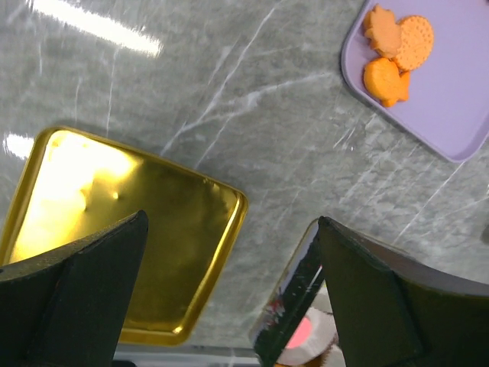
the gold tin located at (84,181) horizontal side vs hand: left
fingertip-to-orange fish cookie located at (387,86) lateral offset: right by 13.7 centimetres
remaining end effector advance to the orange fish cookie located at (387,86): 16.6 centimetres
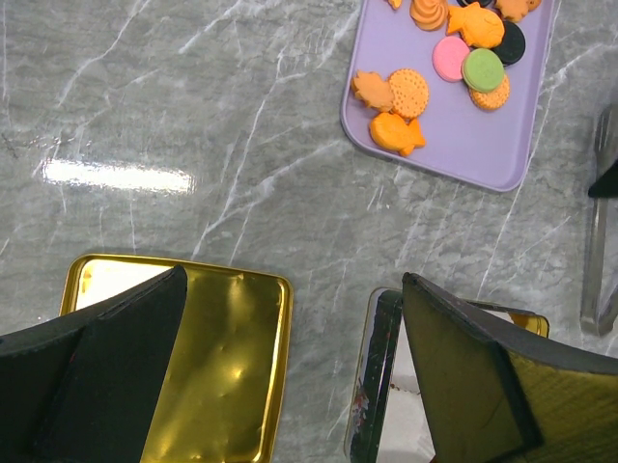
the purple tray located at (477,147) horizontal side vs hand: right
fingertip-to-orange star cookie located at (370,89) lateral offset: right by 5.9 centimetres
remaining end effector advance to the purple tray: 24.8 centimetres
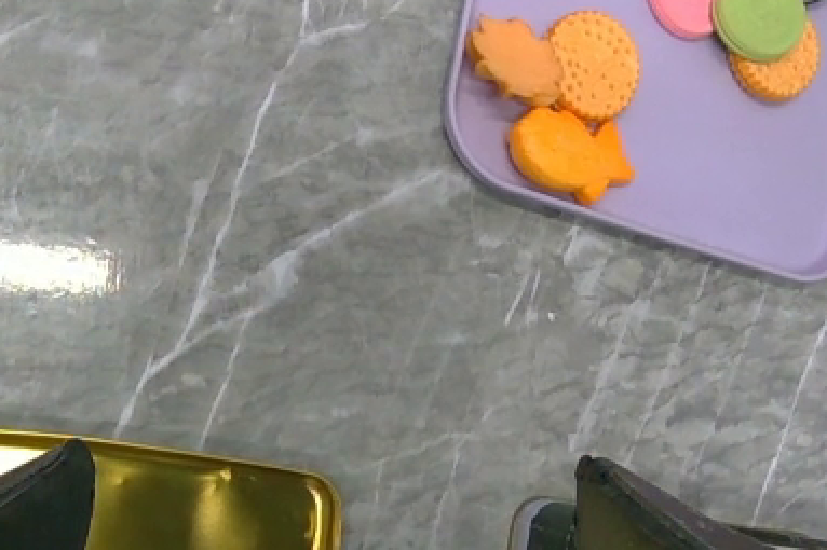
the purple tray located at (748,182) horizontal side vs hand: right
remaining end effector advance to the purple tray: 24.7 centimetres
